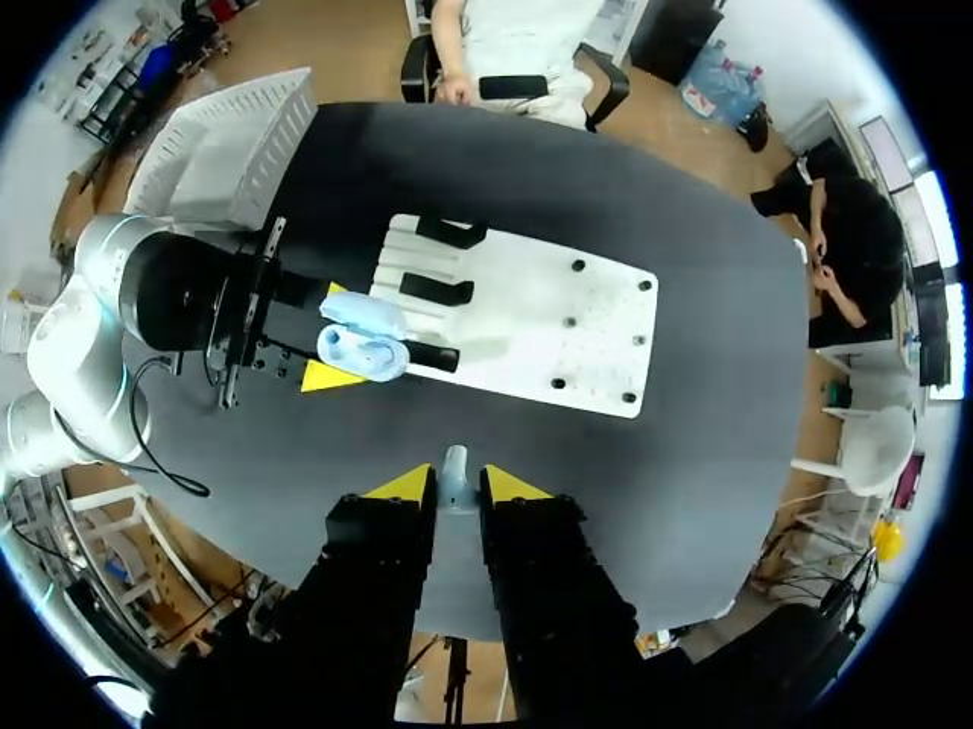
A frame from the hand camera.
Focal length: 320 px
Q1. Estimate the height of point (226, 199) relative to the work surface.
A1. Its height is 80 millimeters.

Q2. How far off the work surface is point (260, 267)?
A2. It's 149 millimeters up.

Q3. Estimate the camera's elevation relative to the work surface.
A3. The camera is at 314 millimeters.

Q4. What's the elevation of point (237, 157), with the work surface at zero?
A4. It's 81 millimeters up.

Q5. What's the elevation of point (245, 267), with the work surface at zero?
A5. It's 150 millimeters up.

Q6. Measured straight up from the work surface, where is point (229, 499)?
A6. Its height is 0 millimeters.

